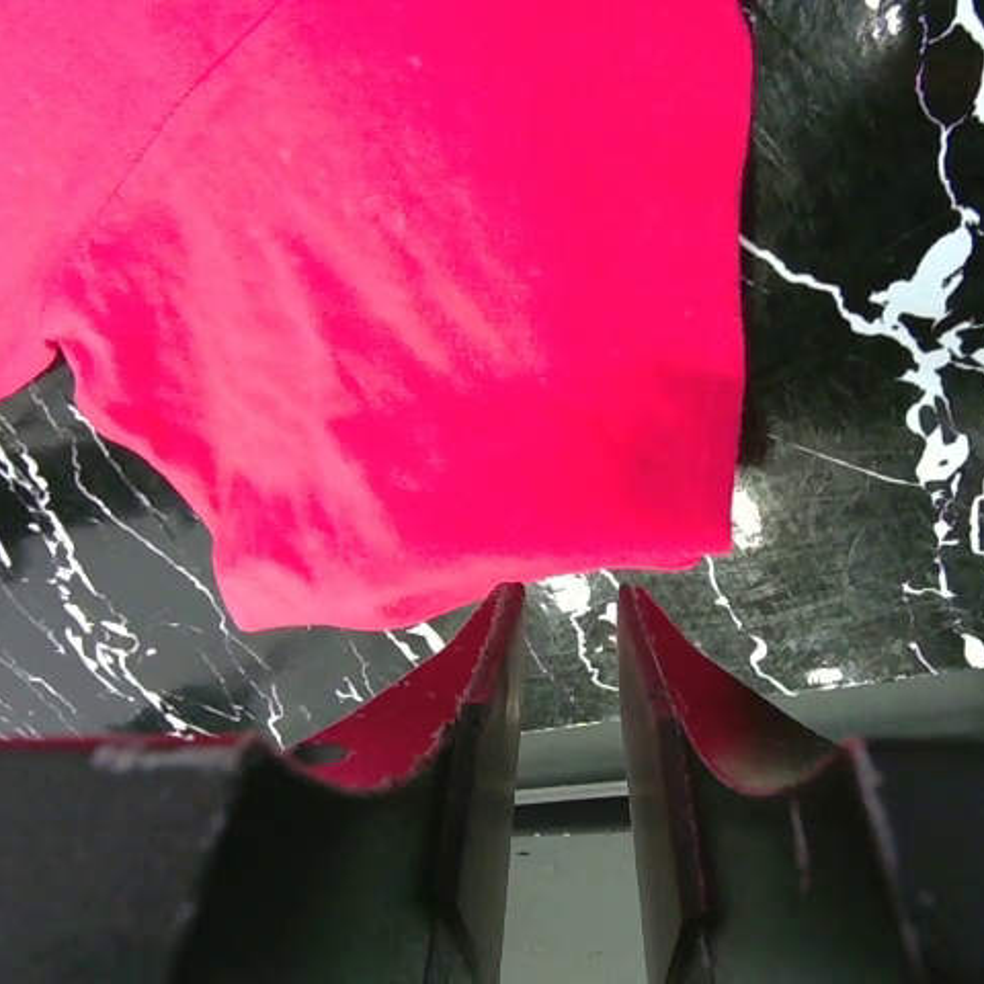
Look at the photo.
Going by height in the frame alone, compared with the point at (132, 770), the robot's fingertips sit higher.
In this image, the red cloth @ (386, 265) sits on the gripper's left.
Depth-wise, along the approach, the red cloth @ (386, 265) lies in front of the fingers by 0.075 m.
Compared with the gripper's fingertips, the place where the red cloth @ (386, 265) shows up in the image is higher.
